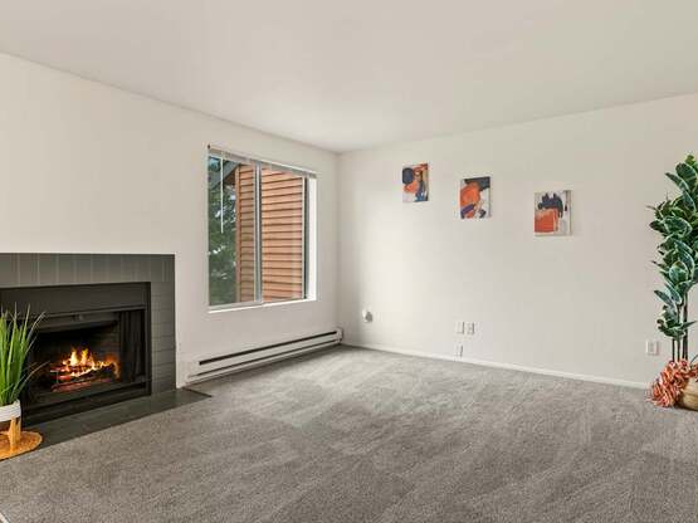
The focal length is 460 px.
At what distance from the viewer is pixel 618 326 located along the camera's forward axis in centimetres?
419

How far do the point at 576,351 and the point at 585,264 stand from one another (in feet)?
2.69

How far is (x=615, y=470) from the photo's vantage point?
2.55 meters

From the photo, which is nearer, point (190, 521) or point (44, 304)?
point (190, 521)

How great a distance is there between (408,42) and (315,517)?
2673 millimetres

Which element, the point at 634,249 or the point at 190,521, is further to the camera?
the point at 634,249

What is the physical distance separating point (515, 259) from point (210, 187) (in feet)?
10.2

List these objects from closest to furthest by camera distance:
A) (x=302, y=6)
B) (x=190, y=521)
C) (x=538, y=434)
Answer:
1. (x=190, y=521)
2. (x=302, y=6)
3. (x=538, y=434)

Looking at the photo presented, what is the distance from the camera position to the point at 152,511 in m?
2.10

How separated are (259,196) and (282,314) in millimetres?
1334

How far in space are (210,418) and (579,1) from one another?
3400 mm

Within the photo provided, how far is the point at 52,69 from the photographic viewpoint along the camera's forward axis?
322 cm

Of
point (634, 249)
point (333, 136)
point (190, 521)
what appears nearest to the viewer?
point (190, 521)

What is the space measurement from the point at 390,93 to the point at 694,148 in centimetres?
254

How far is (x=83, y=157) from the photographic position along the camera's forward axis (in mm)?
3395

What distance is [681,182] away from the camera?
3602 mm

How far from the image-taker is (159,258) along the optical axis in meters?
3.89

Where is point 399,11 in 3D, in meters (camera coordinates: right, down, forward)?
(0.27, -1.35, 2.51)

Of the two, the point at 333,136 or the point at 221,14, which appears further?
the point at 333,136

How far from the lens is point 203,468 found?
2.51 metres

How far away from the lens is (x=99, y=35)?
278 cm

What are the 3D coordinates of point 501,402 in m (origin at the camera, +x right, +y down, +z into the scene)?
(1.21, 1.12, 3.70)

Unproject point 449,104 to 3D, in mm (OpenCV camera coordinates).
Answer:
(880, -1372, 4078)
